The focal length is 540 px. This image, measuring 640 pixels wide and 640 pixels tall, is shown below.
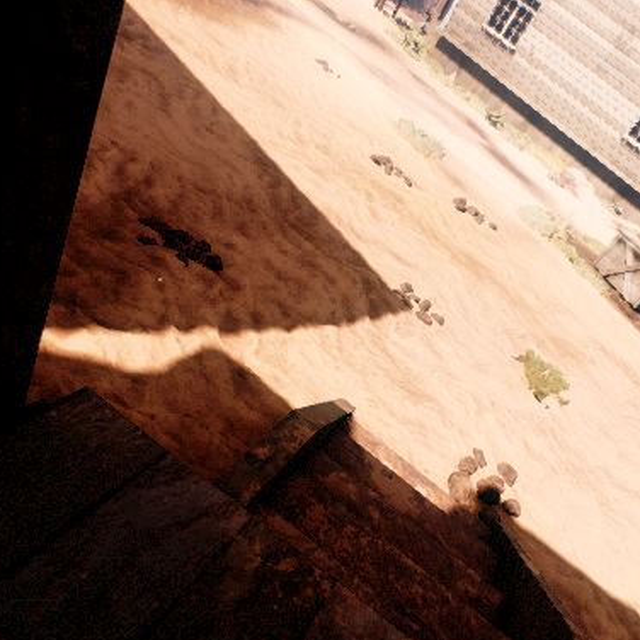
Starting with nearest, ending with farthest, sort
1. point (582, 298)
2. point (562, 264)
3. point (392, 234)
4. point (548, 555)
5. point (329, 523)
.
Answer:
point (329, 523)
point (548, 555)
point (392, 234)
point (582, 298)
point (562, 264)

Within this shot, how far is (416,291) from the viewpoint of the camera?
4.97 meters

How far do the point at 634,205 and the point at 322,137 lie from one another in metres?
14.3

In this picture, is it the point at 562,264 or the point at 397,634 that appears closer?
the point at 397,634

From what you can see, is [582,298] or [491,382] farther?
[582,298]

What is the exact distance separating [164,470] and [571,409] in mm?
4314

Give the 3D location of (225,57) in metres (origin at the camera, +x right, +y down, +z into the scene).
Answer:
(-1.10, -3.21, 7.43)

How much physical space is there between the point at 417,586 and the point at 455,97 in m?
17.2

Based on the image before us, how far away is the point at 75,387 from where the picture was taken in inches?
93.2

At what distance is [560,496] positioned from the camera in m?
3.58

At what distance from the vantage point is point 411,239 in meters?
5.88

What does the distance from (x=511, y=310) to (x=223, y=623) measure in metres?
5.27

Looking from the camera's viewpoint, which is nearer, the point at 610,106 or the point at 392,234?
the point at 392,234

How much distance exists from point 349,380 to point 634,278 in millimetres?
7828

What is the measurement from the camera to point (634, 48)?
16250 millimetres

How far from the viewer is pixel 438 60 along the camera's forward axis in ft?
65.8

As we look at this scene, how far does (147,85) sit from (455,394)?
3.98 m

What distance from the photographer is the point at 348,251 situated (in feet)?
16.3

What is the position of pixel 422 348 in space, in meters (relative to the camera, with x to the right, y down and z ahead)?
(0.83, 0.24, 4.25)

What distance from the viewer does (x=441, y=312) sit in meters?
4.88

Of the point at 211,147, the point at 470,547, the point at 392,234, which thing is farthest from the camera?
the point at 392,234

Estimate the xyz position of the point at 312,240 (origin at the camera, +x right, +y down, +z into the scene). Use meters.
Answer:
(-0.03, -0.64, 4.79)

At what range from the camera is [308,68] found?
9367 mm
